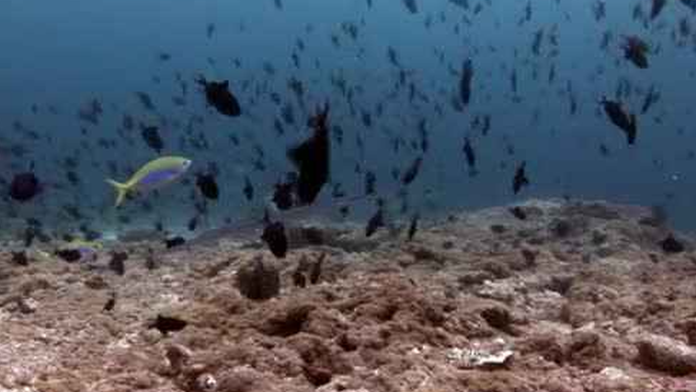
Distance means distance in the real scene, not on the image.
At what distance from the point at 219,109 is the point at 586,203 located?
12.0 m

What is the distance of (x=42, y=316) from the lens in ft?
22.8

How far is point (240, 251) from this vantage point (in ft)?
36.5

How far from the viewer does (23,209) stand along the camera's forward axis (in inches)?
1148

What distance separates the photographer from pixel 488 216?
16714 mm

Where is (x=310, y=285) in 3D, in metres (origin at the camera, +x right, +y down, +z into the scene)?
(-0.38, 0.91, 7.51)

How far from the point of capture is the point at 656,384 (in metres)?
4.97

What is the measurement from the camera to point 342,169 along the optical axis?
5173cm

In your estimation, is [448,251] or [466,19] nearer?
[448,251]

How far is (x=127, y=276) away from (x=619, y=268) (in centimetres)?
651

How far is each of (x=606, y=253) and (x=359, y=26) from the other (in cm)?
986

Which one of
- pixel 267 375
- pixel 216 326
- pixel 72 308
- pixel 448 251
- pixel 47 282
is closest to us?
pixel 267 375

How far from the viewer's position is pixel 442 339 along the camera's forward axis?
5654mm

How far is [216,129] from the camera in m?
71.9

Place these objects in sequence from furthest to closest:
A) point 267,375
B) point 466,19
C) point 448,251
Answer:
point 466,19
point 448,251
point 267,375

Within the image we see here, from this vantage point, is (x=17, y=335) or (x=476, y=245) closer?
(x=17, y=335)

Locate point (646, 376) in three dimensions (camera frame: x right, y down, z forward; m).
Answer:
(2.04, 1.24, 5.09)

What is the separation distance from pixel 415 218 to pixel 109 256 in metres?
5.40

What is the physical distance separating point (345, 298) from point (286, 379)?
1.68 m

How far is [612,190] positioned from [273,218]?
56.8 metres

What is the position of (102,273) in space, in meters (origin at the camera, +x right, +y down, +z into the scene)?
(-3.33, 1.05, 9.92)

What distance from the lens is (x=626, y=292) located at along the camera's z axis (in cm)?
796

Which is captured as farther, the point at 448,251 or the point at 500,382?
the point at 448,251
